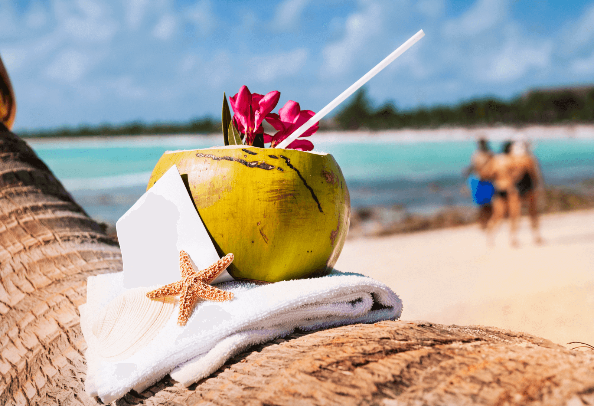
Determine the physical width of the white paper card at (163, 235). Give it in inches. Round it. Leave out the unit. 3
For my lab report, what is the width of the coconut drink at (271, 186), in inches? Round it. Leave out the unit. 6
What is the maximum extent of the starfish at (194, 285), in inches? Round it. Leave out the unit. 3
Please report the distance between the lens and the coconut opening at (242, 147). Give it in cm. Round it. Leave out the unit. 45
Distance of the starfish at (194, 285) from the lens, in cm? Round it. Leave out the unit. 43
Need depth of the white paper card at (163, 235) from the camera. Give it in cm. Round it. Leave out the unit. 46
